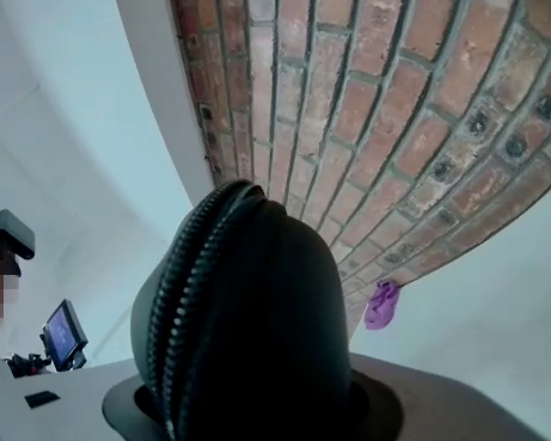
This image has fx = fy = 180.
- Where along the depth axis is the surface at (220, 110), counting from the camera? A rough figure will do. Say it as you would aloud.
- Forty-two centimetres
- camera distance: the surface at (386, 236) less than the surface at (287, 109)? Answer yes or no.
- No
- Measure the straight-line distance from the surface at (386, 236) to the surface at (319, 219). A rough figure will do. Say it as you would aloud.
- Seventeen centimetres
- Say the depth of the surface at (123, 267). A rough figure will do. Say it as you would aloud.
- One hundred fifty centimetres
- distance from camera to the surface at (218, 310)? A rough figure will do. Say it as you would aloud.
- Six centimetres
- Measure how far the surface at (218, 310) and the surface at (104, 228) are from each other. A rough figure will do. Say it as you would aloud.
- Two hundred sixty-five centimetres
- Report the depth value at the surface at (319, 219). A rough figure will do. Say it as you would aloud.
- Fifty centimetres
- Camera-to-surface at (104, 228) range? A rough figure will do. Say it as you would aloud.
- One hundred sixty-nine centimetres
